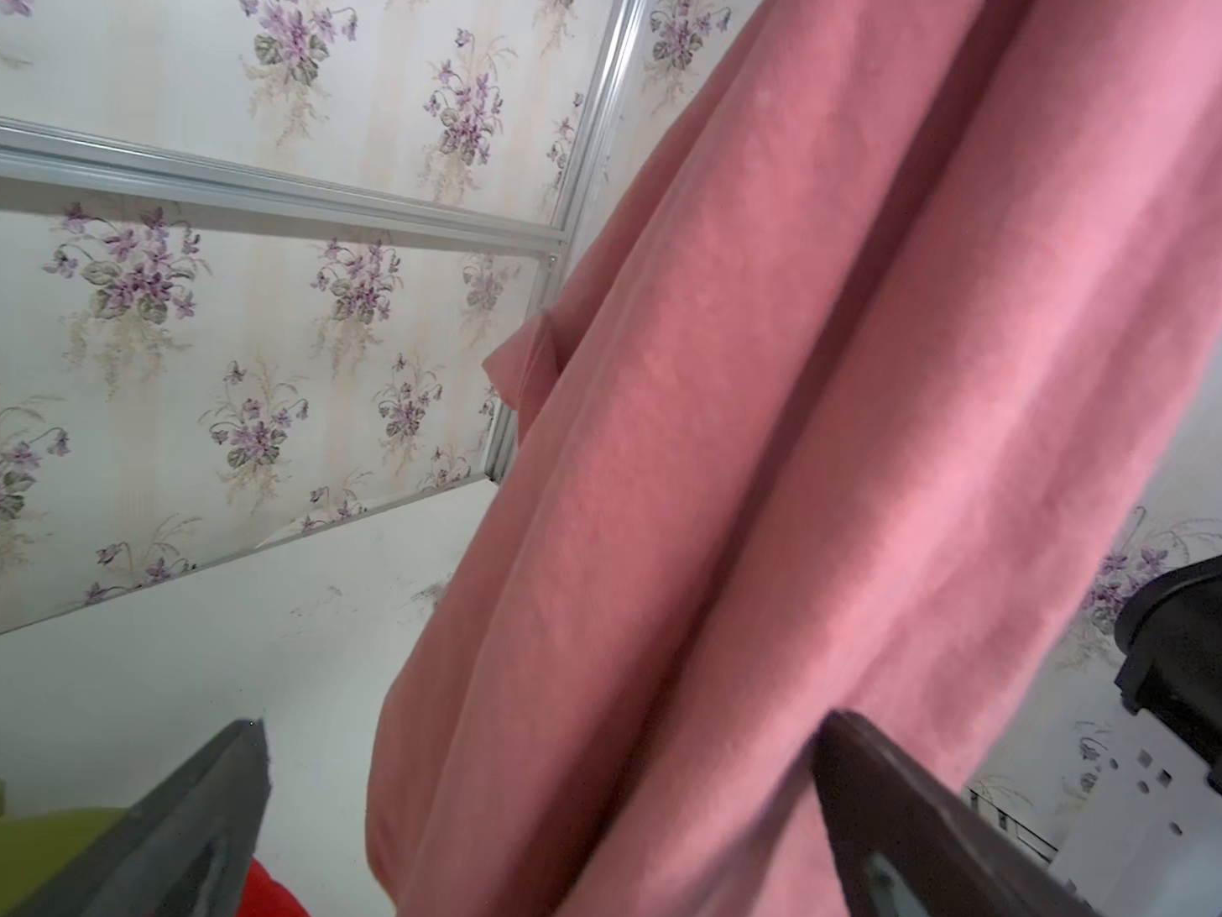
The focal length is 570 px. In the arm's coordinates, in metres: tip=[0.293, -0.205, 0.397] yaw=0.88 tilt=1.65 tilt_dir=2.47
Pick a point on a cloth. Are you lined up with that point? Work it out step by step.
Cloth: at (857, 211)
Where the gripper would land if lowered vertically: (543, 749)
Gap right in the image ≈ 0.020 m
Gap up in the image ≈ 0.013 m
Image right, in the arm's axes = (cos(yaw), sin(yaw)) = (cos(0.88), sin(0.88)) = (0.637, 0.771)
Image up, in the arm's axes = (-sin(yaw), cos(yaw)) = (-0.771, 0.637)
Move = gap right · image right + gap up · image up = 0.020 · (0.637, 0.771) + 0.013 · (-0.771, 0.637) = (0.003, 0.024) m
New position = tip + move = (0.293, -0.205) + (0.003, 0.024) = (0.296, -0.181) m
Length of the move = √(0.003² + 0.024²) = 0.024 m
Lined up (within 0.02 m)? 0.024 ≥ 0.02, so no
